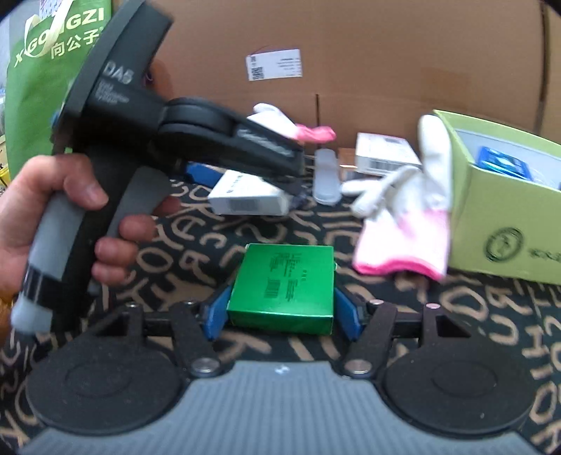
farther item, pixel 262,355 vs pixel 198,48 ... pixel 198,48
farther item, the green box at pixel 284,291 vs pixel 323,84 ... pixel 323,84
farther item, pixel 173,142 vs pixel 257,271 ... pixel 257,271
